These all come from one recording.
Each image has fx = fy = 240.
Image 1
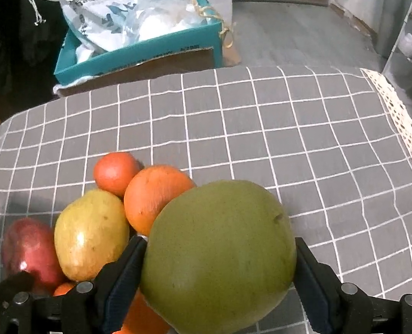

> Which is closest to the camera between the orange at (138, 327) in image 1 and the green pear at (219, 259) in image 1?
The green pear.
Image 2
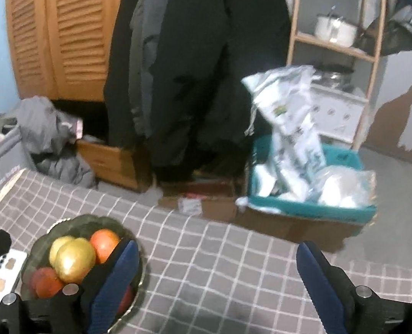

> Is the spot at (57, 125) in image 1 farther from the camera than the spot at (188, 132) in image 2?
No.
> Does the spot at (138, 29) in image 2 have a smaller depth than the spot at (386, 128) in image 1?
No.
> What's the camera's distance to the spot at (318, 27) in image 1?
About 106.6 centimetres.
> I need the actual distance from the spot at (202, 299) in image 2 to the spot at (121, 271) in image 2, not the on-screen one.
About 27.4 centimetres.
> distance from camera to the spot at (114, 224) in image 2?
About 39.6 centimetres.
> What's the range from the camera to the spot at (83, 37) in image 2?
About 65.5 centimetres.
